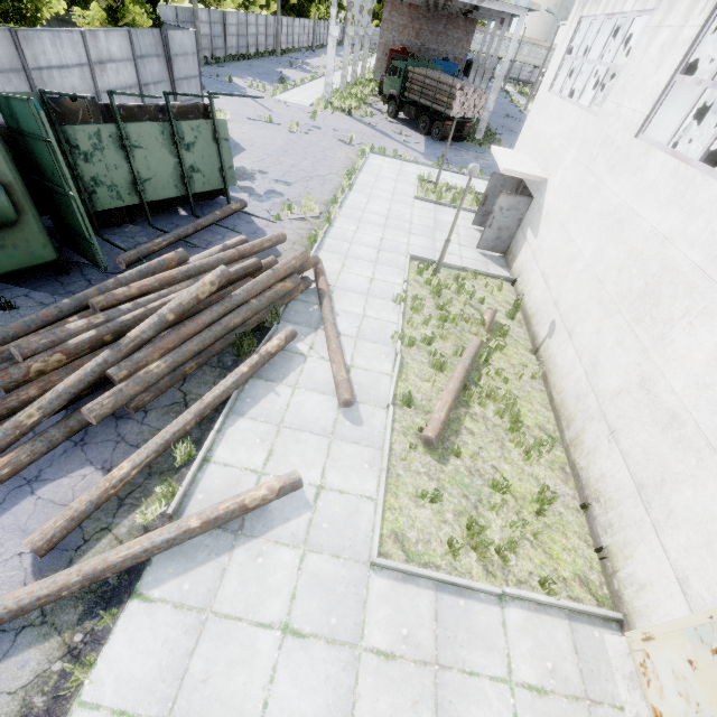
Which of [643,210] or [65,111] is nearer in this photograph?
[643,210]

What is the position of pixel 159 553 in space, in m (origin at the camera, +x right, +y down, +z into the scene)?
(-2.75, 2.71, 4.96)

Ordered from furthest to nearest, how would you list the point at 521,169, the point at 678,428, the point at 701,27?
the point at 521,169
the point at 701,27
the point at 678,428

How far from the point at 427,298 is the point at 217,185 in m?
8.21

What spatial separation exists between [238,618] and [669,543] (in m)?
5.82

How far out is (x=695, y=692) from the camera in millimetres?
4113

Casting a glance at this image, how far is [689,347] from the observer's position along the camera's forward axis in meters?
5.24

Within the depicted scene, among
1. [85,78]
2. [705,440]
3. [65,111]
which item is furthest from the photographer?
[85,78]

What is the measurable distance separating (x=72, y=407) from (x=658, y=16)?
1437cm

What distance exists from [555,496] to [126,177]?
43.1ft

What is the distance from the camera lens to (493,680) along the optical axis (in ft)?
15.1

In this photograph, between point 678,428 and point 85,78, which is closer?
point 678,428

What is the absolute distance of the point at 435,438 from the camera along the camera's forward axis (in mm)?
6789

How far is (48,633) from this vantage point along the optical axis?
4203 mm

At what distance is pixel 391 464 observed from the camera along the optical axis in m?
6.59

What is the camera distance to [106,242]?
32.9 ft

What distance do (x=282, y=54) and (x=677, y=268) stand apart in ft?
200

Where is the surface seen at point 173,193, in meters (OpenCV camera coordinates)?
(-5.85, -5.21, 11.31)

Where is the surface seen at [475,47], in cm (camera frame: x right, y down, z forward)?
(2263, -6011, 6931)

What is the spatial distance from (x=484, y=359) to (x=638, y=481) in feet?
13.7

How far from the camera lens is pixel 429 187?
18594 mm

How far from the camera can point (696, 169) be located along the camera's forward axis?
592 centimetres
